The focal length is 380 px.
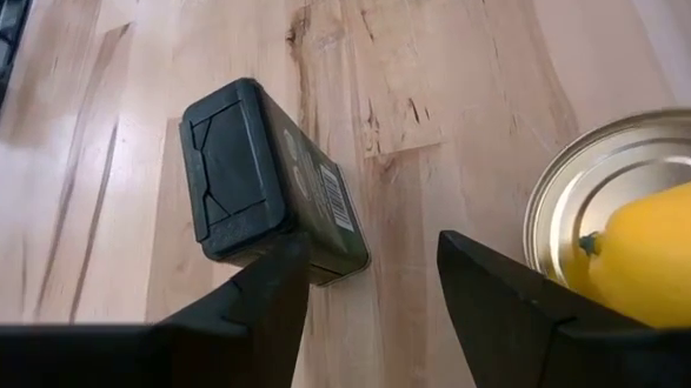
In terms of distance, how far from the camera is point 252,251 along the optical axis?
0.112 m

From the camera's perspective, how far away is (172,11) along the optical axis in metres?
0.294

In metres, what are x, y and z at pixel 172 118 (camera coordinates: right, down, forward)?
(-0.116, -0.051, 0.255)

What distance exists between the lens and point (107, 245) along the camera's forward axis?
238mm

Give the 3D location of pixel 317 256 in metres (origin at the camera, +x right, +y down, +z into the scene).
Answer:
(-0.010, 0.022, 0.132)

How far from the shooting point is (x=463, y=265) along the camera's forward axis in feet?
0.295

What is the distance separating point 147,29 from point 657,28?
0.325 m

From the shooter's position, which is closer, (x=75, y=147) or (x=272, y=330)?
(x=272, y=330)

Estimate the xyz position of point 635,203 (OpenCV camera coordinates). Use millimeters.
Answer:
(67, 2, 89)

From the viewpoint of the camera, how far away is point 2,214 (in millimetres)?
283

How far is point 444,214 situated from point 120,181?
210mm

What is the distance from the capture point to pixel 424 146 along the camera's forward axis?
0.189 metres

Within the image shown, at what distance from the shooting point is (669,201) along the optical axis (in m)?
0.082

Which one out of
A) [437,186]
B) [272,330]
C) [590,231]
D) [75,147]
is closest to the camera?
[272,330]

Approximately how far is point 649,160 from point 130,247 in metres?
0.256

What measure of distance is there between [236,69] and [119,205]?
11.6 cm

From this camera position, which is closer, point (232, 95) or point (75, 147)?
point (232, 95)

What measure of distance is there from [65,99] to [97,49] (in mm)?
48

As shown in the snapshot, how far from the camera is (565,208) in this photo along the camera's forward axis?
0.122 m

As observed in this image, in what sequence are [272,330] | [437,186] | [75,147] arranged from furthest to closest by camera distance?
[75,147] → [437,186] → [272,330]

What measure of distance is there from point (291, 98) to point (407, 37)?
7.5 centimetres

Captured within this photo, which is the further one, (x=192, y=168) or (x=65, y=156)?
(x=65, y=156)

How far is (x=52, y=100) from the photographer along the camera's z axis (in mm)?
310
